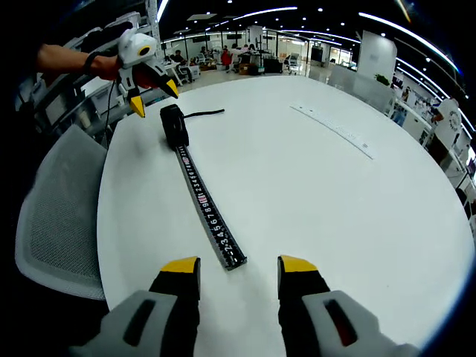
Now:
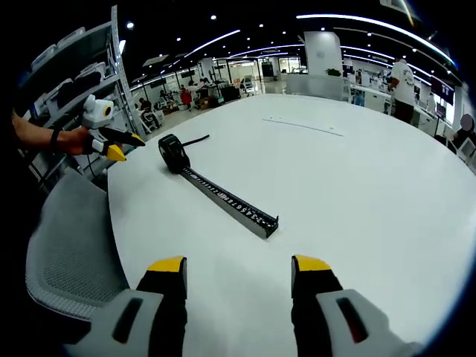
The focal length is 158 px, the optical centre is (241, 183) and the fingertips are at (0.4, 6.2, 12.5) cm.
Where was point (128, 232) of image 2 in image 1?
[110, 207]
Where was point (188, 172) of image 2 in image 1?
[183, 152]
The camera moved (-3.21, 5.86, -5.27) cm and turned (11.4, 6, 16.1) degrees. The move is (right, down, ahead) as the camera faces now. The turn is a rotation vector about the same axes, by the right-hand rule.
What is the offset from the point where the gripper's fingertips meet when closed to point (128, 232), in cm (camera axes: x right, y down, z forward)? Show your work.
Same point in image 1: (110, 207)
Lens distortion: too large to triangulate
Depth by eye ≈ 23.4 cm
Right of the camera ≈ -21.6 cm
Down from the camera ≈ 9.4 cm
Offset = (right, down, depth) − fingertips = (-21.6, 9.4, 23.4) − (0.4, 6.2, 12.5) = (-22.0, 3.2, 10.9) cm
Between the fingers? no
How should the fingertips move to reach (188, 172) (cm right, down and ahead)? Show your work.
Same point in image 1: (183, 152)
Lens distortion: small
With the camera's turn undone = (183, 152) rotated by (-11.4, -6, -16.1) degrees = (162, 203)
Disparity in y = 203 − 172 = 31 px
Pixels from centre = 203 − 183 = 20 px
Depth = (focal length × move down − pixels from centre × move ahead) / disparity = (158 × 5.86 − 20 × (-5.27)) / 31 = (925.88 − (-105.4)) / 31 = 1031.28 / 31 = 33.3 cm
Right of the camera ≈ -11.6 cm
Down from the camera ≈ -2.5 cm
Offset = (right, down, depth) − fingertips = (-11.6, -2.5, 33.3) − (0.4, 6.2, 12.5) = (-12.0, -8.7, 20.8) cm
Between the fingers? no
